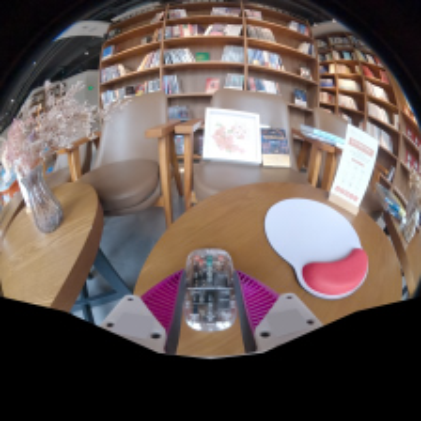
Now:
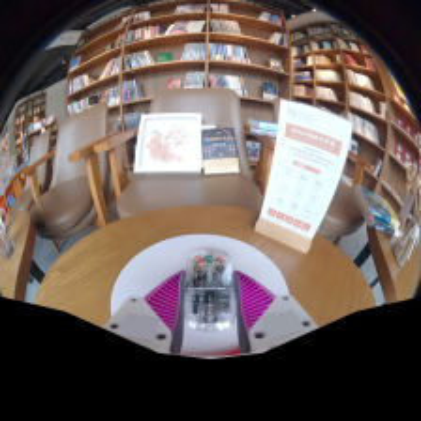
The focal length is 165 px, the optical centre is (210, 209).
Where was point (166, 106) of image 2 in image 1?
[226, 103]
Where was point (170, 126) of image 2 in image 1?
[232, 122]
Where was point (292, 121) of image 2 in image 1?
[352, 135]
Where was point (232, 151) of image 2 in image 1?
[284, 149]
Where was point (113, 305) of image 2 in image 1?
[268, 240]
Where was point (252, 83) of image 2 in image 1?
[284, 89]
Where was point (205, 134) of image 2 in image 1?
[263, 132]
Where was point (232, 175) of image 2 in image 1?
[284, 169]
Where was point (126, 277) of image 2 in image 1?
[269, 221]
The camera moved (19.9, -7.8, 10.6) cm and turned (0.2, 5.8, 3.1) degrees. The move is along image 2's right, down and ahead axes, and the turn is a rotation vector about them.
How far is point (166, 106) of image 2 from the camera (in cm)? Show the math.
Same point in image 1: (226, 103)
Lens distortion: too large to triangulate
Estimated depth ≈ 68.2 cm
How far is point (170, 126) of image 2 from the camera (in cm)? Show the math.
Same point in image 1: (232, 122)
Lens distortion: too large to triangulate
Estimated depth ≈ 67.1 cm
